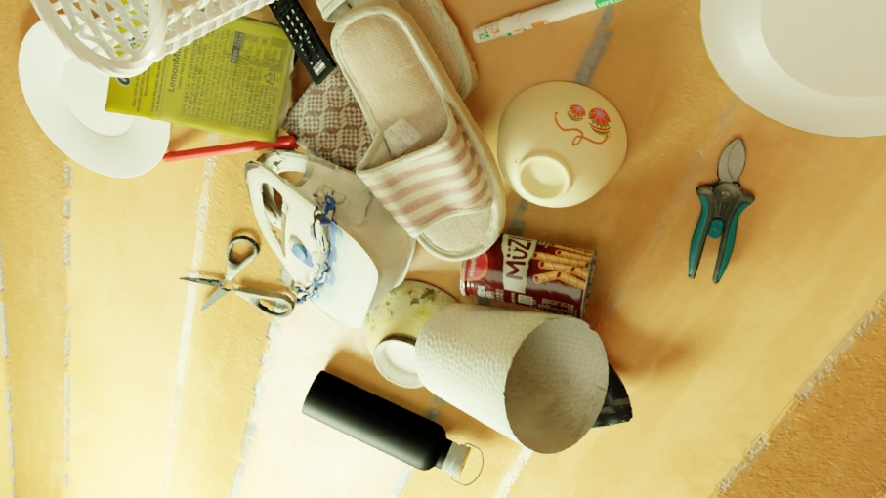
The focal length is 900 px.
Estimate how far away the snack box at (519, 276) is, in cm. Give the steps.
Edge pixels: (462, 264), (589, 289)
True size ≈ 12.9 cm
Apparent size = √((589 - 462)² + (289 - 264)²) = 129 px
Depth = focal length · true size / apparent size = 900 · 12.9 / 129 = 90.0 cm
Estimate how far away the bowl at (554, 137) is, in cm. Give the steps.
Edge pixels: (496, 145), (627, 145)
True size ≈ 11.8 cm
Apparent size = 627 - 496 = 131 px
Depth = focal length · true size / apparent size = 900 · 11.8 / 131 = 81.1 cm
